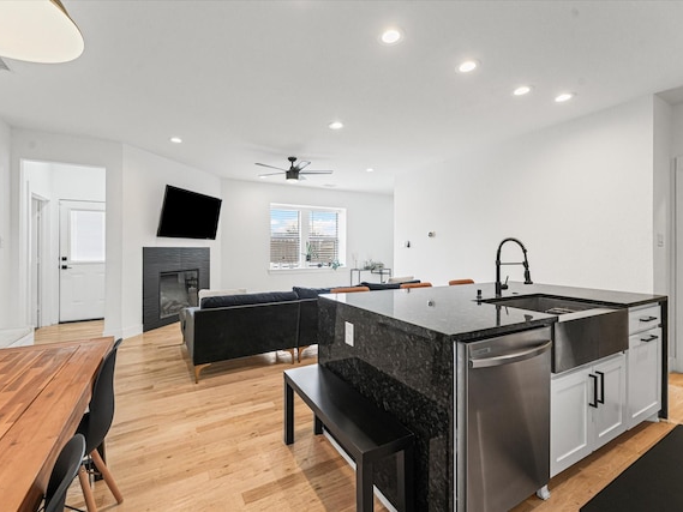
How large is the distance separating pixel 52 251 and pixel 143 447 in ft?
16.8

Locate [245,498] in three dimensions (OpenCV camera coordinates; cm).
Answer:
(-50, 127, 170)

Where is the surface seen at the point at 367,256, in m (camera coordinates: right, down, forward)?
(0.69, 0.00, 8.80)

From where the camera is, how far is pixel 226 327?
3.24m

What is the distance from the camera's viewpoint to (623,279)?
136 inches

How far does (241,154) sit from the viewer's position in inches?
201

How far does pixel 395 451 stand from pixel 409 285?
3013 millimetres

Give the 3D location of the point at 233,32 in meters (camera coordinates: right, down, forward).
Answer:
(-0.74, -1.52, 2.21)

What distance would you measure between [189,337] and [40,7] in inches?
116

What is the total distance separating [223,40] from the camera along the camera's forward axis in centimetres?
228

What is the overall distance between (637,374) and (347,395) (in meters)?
1.91

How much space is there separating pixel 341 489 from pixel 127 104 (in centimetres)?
390

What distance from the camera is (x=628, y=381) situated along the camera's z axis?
2.12 metres

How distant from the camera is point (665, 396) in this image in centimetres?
242

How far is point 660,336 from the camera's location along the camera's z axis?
236 cm

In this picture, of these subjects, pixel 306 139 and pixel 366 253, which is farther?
pixel 366 253

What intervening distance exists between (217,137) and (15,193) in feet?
8.60

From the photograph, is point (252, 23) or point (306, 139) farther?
point (306, 139)

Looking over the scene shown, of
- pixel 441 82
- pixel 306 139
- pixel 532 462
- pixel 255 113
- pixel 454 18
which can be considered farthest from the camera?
pixel 306 139

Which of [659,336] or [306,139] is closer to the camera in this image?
[659,336]

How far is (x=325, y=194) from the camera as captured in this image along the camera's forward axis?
815 cm

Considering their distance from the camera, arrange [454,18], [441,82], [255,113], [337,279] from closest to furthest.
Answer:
[454,18], [441,82], [255,113], [337,279]

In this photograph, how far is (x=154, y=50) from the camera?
2.38 metres
